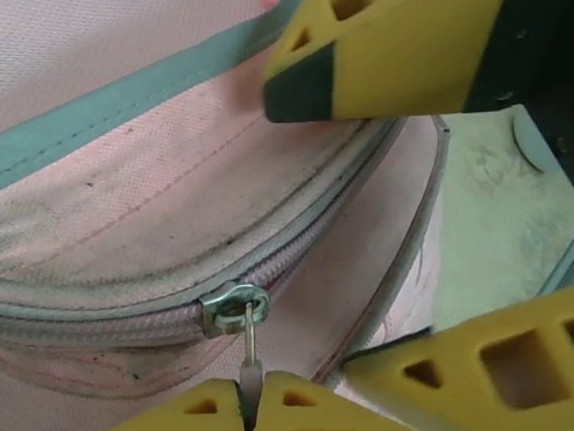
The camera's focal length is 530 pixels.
Estimate how far pixel x=434, y=337 lies from pixel x=255, y=167 in the physical scene.
=> 2.4 in
what depth is pixel x=319, y=12 at
=> 4.8 in
Please tell me the depth of pixel x=255, y=167 as seen from the camera.
=> 5.2 in
Find how much deeper pixel x=132, y=105 is than pixel x=573, y=367 in this image.
=> 1.6 in
Given 5.3 in, is pixel x=434, y=337 nearer the camera than that? Reply YES or NO.
=> YES
Range to pixel x=537, y=325?
=> 3.4 in
Estimate the distance between the camera and pixel x=456, y=60.
=> 5.3 in
